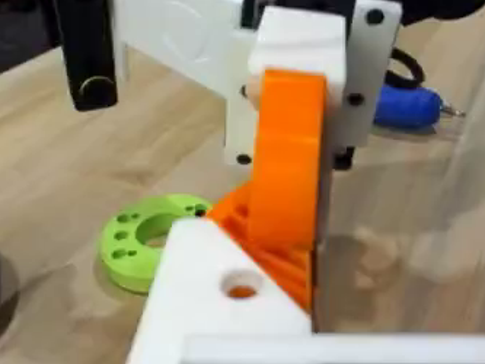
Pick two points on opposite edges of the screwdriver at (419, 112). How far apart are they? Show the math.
Real size ≈ 3.9 cm
Edges: (418, 128), (421, 88)
Size in the image = √((421 − 418)² + (128 − 88)²) = 40 px
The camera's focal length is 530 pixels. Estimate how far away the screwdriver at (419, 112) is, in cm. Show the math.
Distance from the camera = focal length × real size / size in the image = 530 × 3.9 / 40 = 51.7 cm
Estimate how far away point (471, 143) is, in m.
0.515
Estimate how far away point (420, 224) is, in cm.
41.9
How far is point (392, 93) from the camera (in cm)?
51.6
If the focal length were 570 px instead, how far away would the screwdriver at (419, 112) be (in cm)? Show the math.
Distance from the camera = focal length × real size / size in the image = 570 × 3.9 / 40 = 55.6 cm
